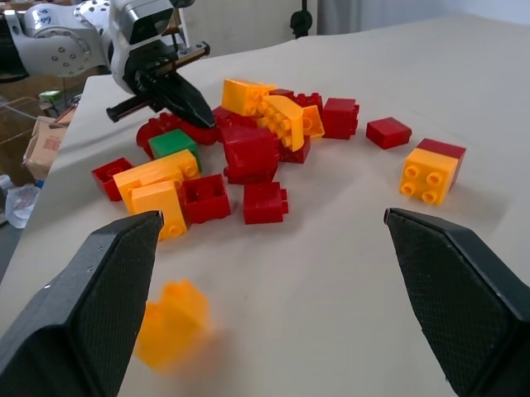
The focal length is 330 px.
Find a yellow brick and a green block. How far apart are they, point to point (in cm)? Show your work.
Yellow brick: pixel (427, 169), depth ≈ 22.7 cm
Green block: pixel (175, 141), depth ≈ 28.3 cm
Gap across the image ≈ 19.2 cm
Depth gap = 28.3 - 22.7 = 5.6 cm
Straight-line distance = √(gap across the image² + depth gap²) = √(19.2² + 5.6²) = 20.0 cm
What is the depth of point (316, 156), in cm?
30.1
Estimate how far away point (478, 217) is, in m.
0.223
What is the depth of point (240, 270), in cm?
20.7
